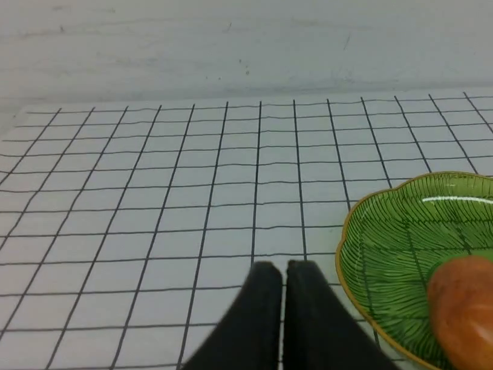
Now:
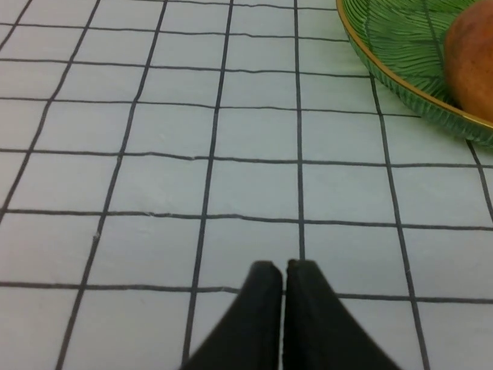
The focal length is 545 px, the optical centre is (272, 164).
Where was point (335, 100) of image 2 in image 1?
hidden
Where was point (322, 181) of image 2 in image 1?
out of view
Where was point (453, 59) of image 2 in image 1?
[433, 314]
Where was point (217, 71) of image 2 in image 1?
hidden
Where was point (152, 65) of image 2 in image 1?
[191, 324]
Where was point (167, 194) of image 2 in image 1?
out of view
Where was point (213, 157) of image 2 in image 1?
out of view
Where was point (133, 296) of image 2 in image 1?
out of view
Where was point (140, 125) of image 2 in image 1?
out of view
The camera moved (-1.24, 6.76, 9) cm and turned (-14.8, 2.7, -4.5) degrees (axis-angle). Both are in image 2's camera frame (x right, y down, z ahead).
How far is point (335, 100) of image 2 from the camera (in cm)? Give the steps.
Same point in image 1: hidden, so can't triangulate
Depth ≈ 32.5 cm
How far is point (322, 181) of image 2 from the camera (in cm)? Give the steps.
Same point in image 1: out of view, so can't triangulate
Depth ≈ 28.0 cm
